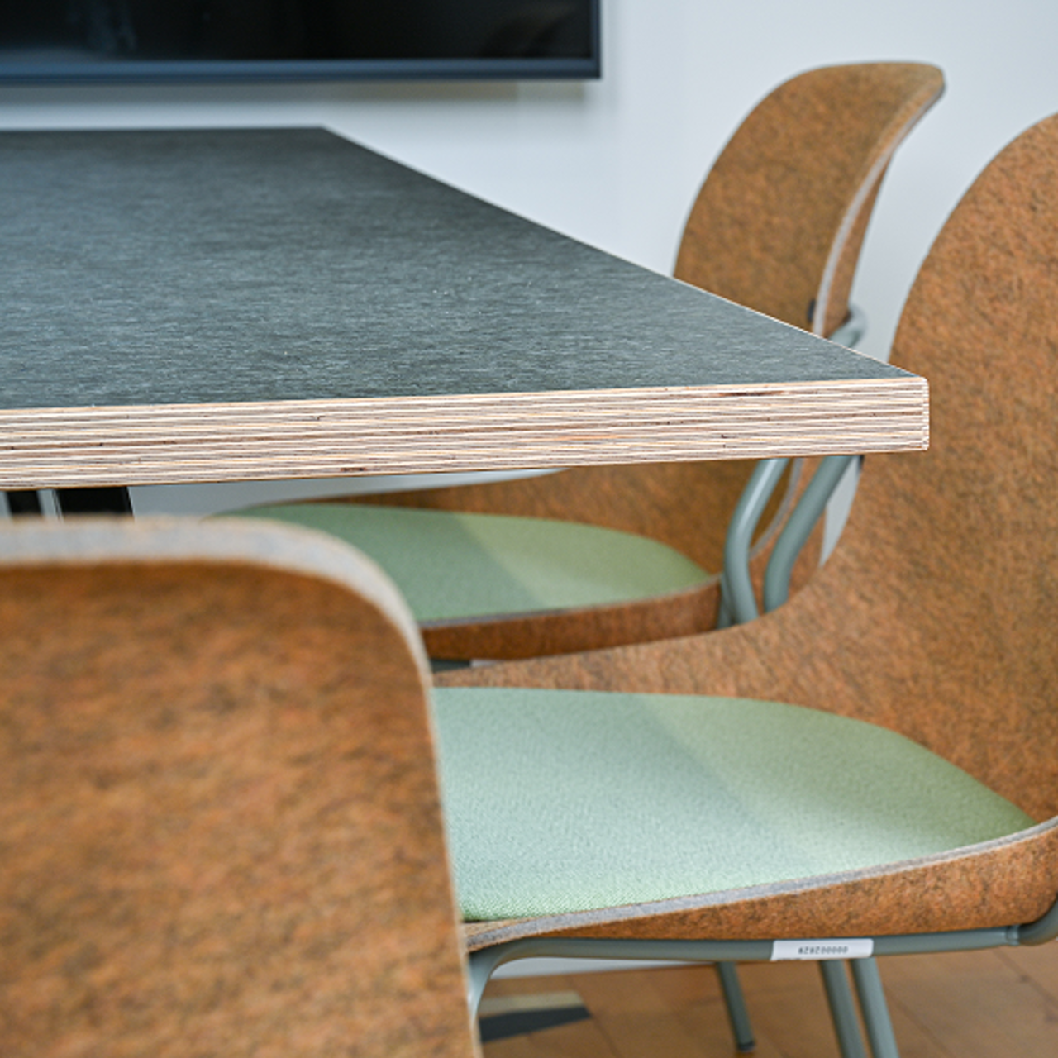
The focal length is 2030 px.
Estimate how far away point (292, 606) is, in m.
0.654
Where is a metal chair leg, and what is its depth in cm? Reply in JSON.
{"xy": [736, 1007], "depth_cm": 176.3}
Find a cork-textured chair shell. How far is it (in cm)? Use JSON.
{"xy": [754, 264], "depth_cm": 161.3}
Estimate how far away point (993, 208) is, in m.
1.194
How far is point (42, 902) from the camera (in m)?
0.667
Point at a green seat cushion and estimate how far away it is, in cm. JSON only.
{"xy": [680, 798], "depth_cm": 112.3}
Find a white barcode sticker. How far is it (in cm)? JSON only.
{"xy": [821, 949], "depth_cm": 106.0}
